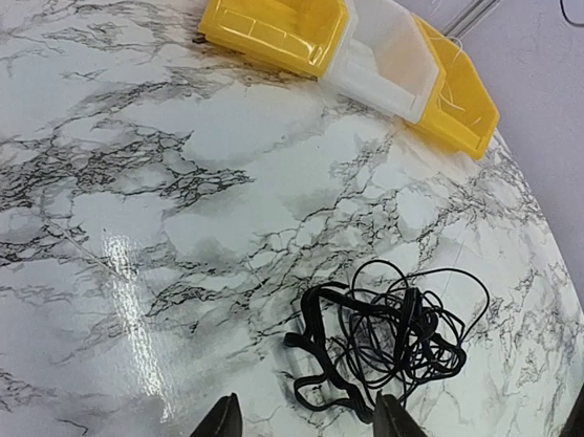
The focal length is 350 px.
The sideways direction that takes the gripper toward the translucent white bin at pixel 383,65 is right.
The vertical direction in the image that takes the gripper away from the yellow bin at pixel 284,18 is down.
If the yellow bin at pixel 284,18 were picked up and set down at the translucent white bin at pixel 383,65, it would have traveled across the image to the right.
